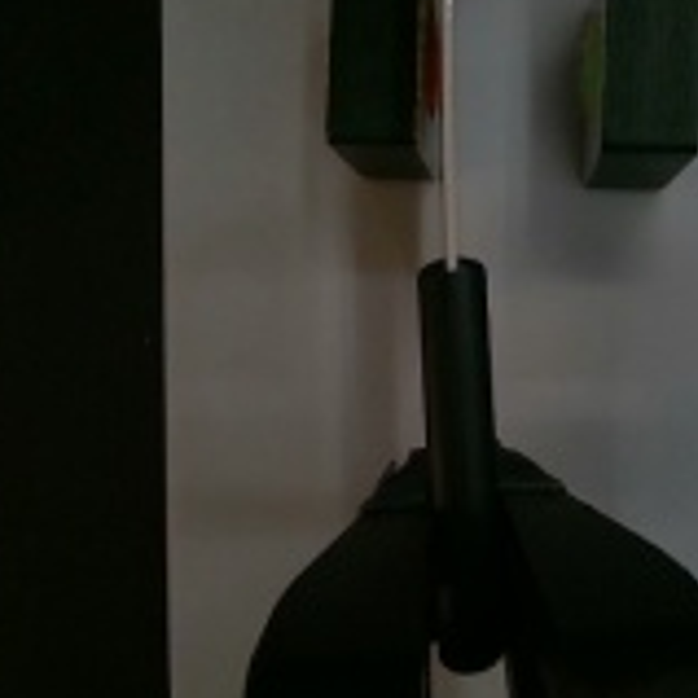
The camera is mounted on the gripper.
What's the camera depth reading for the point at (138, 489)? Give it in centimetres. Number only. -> 21.6
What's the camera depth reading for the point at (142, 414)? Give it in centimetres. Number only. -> 21.7
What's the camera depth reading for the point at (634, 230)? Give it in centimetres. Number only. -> 18.7
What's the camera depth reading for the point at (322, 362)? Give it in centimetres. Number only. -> 20.5
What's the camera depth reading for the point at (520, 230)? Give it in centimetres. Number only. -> 19.4
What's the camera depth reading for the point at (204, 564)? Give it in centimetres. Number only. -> 21.0
